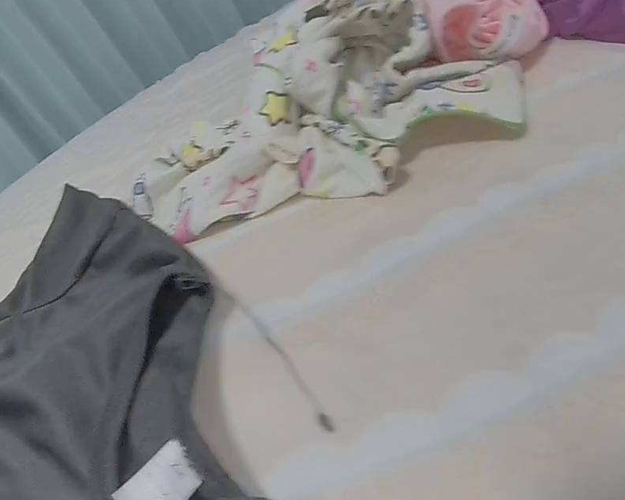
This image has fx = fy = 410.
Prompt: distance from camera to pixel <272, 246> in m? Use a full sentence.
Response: From the viewpoint of this photo, pixel <272, 246> is 0.220 meters away.

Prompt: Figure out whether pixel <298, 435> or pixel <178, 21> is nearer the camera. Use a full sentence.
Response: When pixel <178, 21> and pixel <298, 435> are compared by distance to the camera, the closer is pixel <298, 435>.

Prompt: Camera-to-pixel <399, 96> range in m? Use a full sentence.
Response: The distance from the camera to pixel <399, 96> is 0.255 meters.

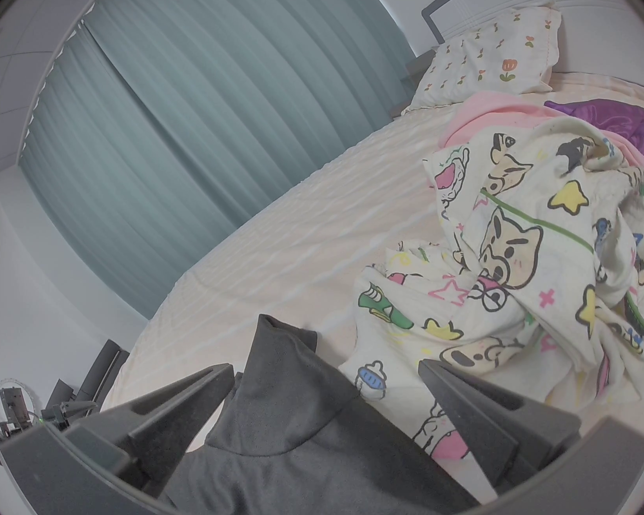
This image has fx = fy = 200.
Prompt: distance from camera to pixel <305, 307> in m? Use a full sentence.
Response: From the viewpoint of this photo, pixel <305, 307> is 0.234 meters away.

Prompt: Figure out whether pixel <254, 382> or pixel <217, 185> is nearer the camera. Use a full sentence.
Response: When pixel <217, 185> and pixel <254, 382> are compared by distance to the camera, the closer is pixel <254, 382>.

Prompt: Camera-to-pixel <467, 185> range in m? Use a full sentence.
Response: The distance from the camera to pixel <467, 185> is 0.136 meters.

